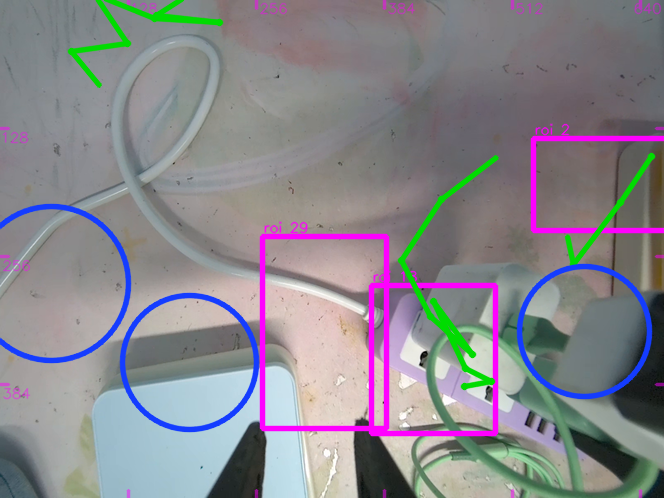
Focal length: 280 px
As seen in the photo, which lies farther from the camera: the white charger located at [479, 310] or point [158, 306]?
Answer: point [158, 306]
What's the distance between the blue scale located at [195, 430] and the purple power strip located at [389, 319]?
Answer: 0.141 m
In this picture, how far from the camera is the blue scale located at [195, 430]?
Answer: 0.162 m
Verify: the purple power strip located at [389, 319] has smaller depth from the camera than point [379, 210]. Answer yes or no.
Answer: yes
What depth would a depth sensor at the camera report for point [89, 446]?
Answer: 0.176 m
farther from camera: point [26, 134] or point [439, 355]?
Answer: point [26, 134]
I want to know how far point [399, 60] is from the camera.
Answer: 0.235 m
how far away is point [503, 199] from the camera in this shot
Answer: 0.236 m
